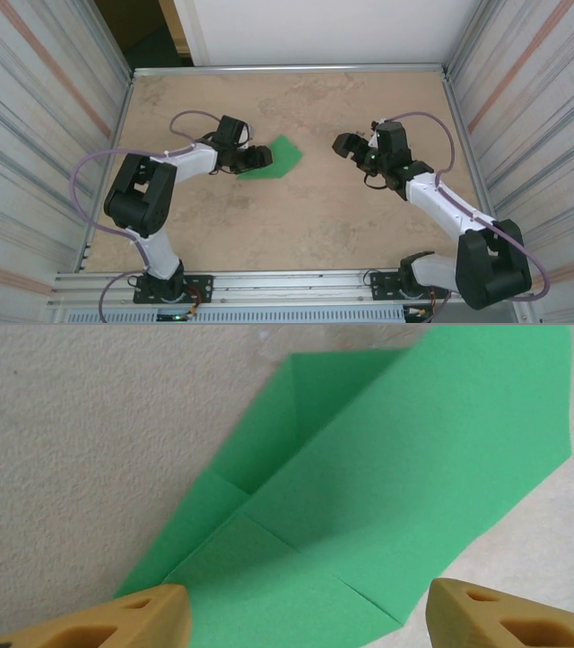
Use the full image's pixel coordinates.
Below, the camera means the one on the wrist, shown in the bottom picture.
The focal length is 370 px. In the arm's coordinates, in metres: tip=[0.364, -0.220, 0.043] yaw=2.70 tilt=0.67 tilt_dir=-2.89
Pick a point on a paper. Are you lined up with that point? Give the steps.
Paper: at (411, 453)
Where the gripper would land, going straight down: (266, 571)
Offset right in the picture: about 0.056 m
Offset up in the picture: about 0.035 m
Picture right, in the arm's axes = (cos(yaw), sin(yaw)) = (cos(2.70), sin(2.70)) = (-0.904, 0.427)
Picture up, in the arm's axes = (-sin(yaw), cos(yaw)) = (-0.427, -0.904)
Move = offset right * picture right + offset up * picture up = 0.056 * (-0.904, 0.427) + 0.035 * (-0.427, -0.904) = (-0.066, -0.008) m
Goal = tip + move = (0.364, -0.220) + (-0.066, -0.008) = (0.298, -0.228) m
Length of the move = sqrt((-0.066)^2 + (-0.008)^2) = 0.066 m
Lined up (within 0.02 m)? 0.066 >= 0.02, so no
